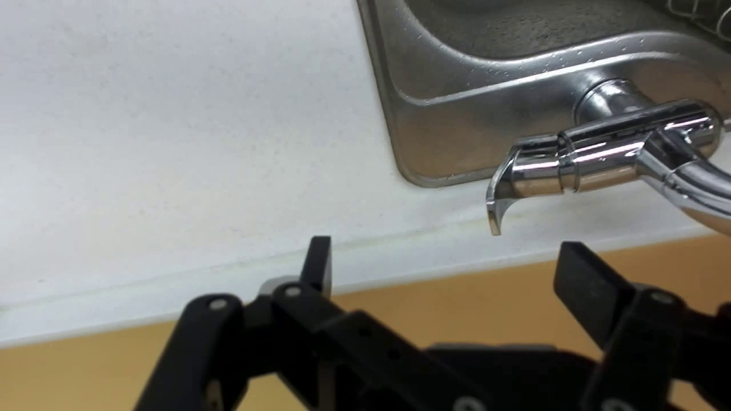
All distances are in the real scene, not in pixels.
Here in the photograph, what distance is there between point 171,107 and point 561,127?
337 mm

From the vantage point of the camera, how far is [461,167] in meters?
0.399

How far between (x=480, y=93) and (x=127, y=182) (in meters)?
0.333

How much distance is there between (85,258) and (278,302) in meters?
0.458

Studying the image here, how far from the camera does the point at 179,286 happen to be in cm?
46.9

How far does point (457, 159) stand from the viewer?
0.394 metres

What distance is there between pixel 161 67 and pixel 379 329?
0.314 metres

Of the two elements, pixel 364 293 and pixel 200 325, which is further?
pixel 364 293

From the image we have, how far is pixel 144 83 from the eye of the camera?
0.333 m

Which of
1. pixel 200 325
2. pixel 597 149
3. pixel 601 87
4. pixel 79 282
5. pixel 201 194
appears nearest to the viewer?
pixel 200 325

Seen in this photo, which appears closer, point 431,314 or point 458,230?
point 431,314

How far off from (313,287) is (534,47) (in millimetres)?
316

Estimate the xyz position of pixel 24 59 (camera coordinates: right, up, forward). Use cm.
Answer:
(-26.3, 11.4, 32.2)

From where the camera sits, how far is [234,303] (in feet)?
0.355

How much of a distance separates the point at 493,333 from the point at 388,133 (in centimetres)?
19.4

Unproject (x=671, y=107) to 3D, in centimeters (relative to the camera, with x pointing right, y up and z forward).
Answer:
(21.5, 7.1, 29.7)

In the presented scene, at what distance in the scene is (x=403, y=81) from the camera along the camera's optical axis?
34.8 centimetres

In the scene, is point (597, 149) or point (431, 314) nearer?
point (597, 149)

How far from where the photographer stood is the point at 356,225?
1.416ft

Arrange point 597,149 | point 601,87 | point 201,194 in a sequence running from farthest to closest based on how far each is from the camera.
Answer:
point 201,194 → point 601,87 → point 597,149

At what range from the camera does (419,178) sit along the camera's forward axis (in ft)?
1.319

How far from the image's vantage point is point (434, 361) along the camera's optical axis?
0.080 meters

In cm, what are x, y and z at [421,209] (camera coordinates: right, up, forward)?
(5.3, -0.2, 41.9)
